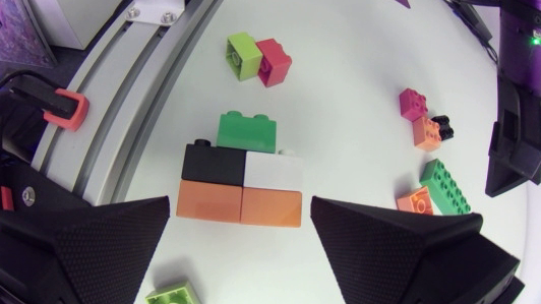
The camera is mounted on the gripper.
* **shallower of the surface at [135, 244] and the surface at [165, 52]:** the surface at [135, 244]
* **depth at the surface at [245, 142]:** 4.8 in
* **the surface at [135, 244] / the surface at [343, 225] distance:** 3.1 in
* **the surface at [413, 64] distance from the surface at [165, 52]:** 13.0 in
* **the surface at [343, 225] depth (from camera):** 3.3 in
